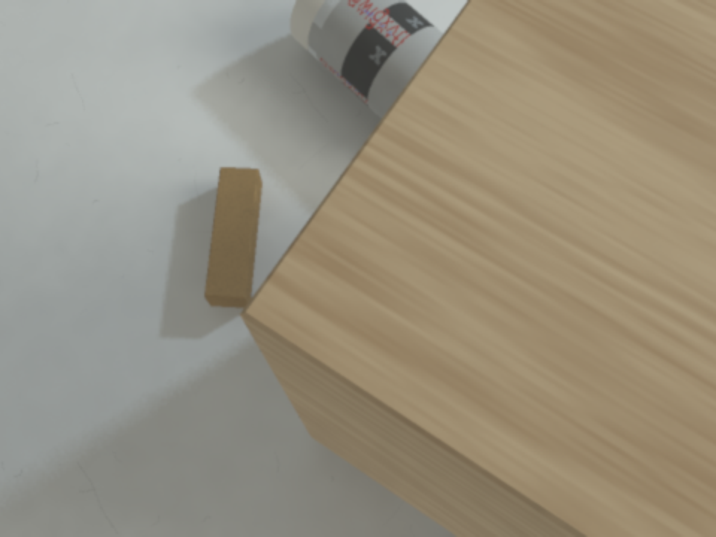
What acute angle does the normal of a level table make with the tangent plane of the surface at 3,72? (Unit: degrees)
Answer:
90
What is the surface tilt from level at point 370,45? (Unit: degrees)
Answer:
32
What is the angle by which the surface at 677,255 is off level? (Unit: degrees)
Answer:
0
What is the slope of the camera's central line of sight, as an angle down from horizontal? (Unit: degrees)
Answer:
72
